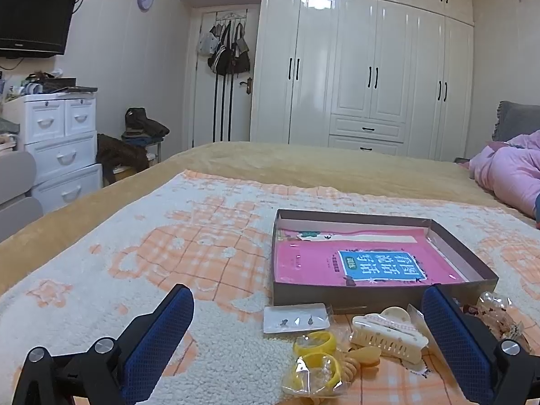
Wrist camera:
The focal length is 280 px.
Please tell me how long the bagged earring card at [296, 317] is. ~6.4 centimetres
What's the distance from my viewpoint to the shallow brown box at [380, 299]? ~29.0 centimetres
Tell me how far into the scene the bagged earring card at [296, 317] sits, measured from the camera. ~26.3 centimetres
